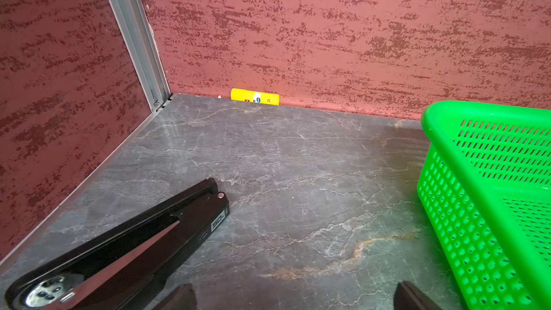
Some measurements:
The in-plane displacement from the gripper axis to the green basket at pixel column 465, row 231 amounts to 145mm to the right and 32mm down.
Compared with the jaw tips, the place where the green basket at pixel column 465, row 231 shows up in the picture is higher.
